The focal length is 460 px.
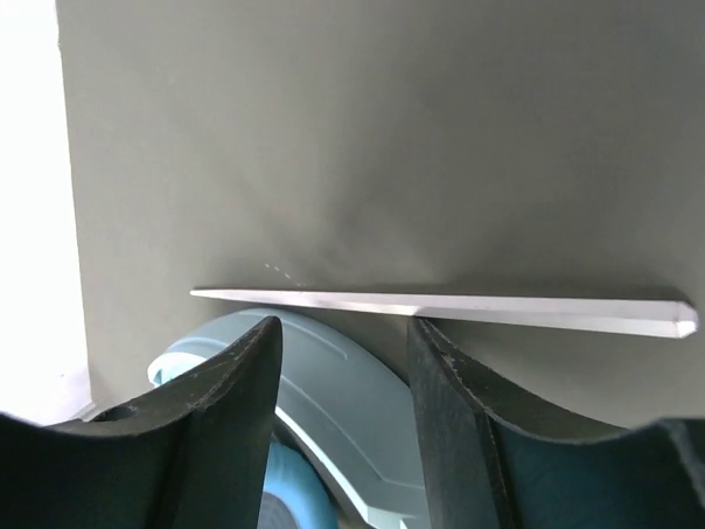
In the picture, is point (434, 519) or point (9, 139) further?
point (9, 139)

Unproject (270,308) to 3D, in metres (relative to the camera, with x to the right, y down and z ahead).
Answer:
(-0.036, 0.019, 0.202)

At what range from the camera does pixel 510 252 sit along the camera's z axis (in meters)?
0.11

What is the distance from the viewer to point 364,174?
0.419ft

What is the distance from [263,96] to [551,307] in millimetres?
101

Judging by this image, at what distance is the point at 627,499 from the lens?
0.04 m

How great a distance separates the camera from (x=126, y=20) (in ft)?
0.55

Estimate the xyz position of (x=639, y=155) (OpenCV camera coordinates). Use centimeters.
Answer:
(5.2, -2.0, 8.2)

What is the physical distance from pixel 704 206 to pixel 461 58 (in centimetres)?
5.3

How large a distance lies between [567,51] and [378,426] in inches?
4.52

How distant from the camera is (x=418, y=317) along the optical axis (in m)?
0.14

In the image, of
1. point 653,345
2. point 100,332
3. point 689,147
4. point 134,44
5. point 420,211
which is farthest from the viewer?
point 100,332

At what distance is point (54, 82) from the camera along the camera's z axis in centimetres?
23.7

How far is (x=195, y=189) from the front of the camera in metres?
0.20

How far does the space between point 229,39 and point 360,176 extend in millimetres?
58

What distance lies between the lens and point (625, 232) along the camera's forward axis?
9.0cm

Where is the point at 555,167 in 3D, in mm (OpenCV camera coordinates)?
(41, -20, 93)

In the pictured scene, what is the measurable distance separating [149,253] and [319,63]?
19.7 cm

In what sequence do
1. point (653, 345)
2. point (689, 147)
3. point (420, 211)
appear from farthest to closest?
point (420, 211) > point (653, 345) > point (689, 147)

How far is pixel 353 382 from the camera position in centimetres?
15.3

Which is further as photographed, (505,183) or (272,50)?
(272,50)

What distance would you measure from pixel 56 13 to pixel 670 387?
0.26 m
